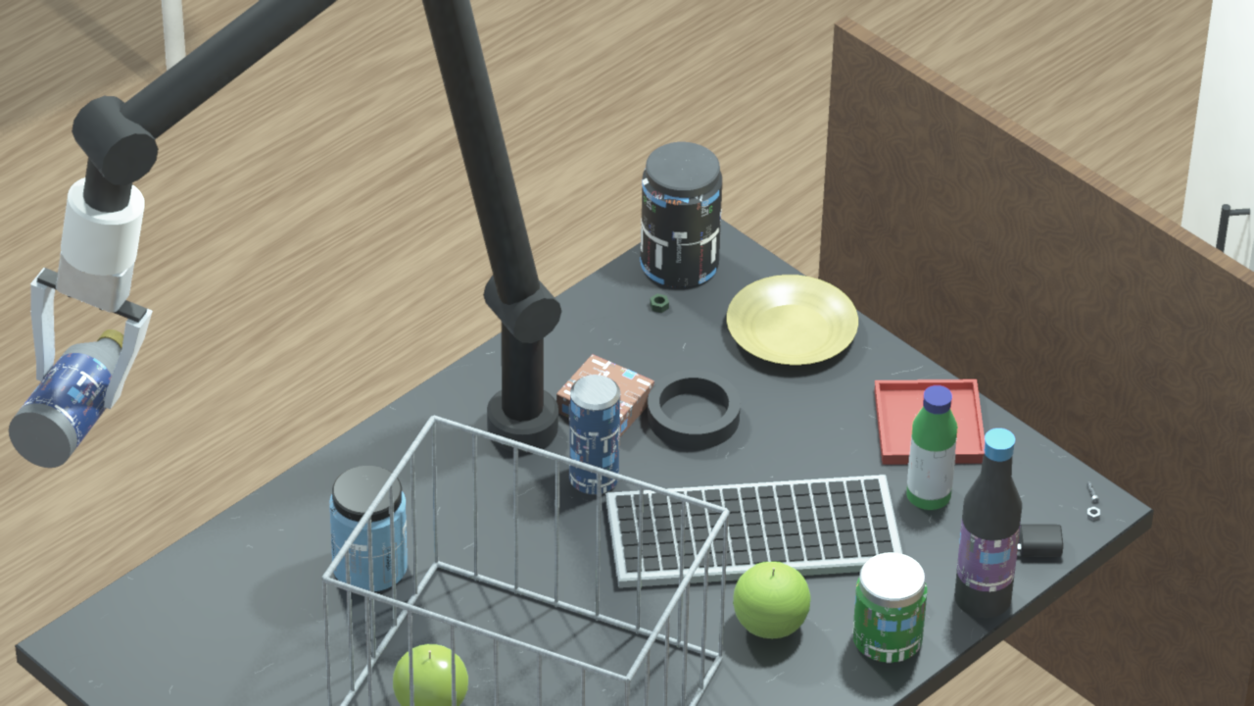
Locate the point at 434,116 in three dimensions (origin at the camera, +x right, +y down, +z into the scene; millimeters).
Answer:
(-272, -334, 5952)

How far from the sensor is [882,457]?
453.8cm

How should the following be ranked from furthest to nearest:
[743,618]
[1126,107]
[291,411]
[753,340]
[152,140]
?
[1126,107], [291,411], [753,340], [743,618], [152,140]

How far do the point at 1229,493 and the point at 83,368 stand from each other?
4.508ft

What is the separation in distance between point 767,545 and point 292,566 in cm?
49.9

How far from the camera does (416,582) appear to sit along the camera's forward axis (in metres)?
4.37

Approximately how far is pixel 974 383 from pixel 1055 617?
0.61m

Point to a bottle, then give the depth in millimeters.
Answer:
[66,402], 4092 millimeters

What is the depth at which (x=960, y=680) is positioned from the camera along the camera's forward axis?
5185mm

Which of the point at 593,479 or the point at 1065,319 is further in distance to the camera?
the point at 1065,319

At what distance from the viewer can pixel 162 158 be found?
5.88 meters

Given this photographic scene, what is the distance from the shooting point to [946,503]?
14.742 ft

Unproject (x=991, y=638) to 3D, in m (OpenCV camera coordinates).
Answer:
(0.379, 0.296, 4.368)

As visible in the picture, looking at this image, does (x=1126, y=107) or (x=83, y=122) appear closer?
(x=83, y=122)

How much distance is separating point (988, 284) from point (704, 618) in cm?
84.2

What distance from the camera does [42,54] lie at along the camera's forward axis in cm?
603.9

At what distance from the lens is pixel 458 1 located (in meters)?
4.08

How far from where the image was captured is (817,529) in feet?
14.58
